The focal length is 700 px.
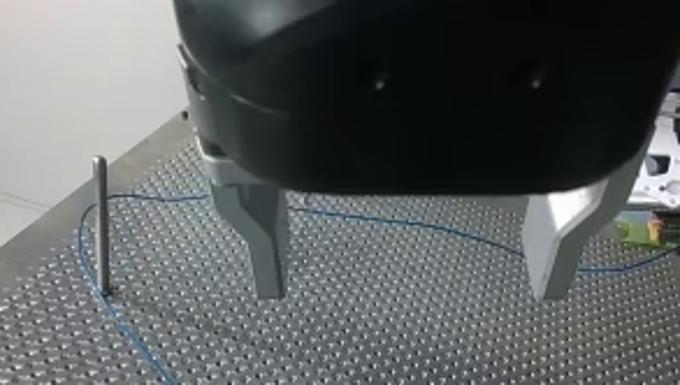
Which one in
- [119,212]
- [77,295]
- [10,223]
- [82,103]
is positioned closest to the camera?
[77,295]

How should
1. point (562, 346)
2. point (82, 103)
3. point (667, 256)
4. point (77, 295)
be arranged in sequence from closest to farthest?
point (77, 295), point (562, 346), point (667, 256), point (82, 103)

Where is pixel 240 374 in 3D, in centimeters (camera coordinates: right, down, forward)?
(-9.5, 17.4, 66.4)

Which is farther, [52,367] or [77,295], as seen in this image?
[77,295]

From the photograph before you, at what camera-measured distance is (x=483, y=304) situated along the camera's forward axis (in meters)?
0.823

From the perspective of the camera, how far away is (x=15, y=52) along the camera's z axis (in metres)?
1.772

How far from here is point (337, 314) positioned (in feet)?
2.512

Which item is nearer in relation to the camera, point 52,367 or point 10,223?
point 52,367

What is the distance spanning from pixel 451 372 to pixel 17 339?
16.57 inches

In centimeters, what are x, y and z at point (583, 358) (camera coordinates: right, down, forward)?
(27.0, 18.4, 76.6)

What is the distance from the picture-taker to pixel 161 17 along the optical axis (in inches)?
63.88

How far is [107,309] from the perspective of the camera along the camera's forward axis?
713 mm

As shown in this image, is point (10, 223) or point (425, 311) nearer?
point (425, 311)

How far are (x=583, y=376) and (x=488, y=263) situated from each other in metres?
0.206

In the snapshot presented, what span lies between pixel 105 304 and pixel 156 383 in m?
0.123

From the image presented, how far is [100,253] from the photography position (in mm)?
708

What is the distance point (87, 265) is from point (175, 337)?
147 mm

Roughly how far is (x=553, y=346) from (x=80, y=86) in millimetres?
1392

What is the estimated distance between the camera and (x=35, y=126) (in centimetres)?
186.9

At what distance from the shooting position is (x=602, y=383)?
734mm

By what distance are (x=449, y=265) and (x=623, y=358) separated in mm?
230

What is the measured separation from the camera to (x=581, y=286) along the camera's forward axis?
88.9 centimetres

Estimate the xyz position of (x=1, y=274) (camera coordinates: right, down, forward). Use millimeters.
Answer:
(-349, 85, 735)
